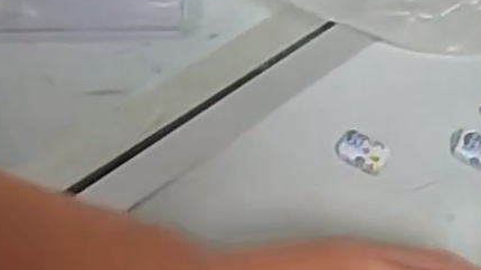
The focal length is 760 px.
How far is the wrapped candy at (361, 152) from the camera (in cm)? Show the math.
Edge pixels: (337, 140), (385, 165)
Actual size ≈ 2.9 cm
Apparent size = √((385 − 337)² + (165 − 140)²) = 54 px
Depth = focal length × actual size / apparent size = 760 × 2.9 / 54 = 40.8 cm
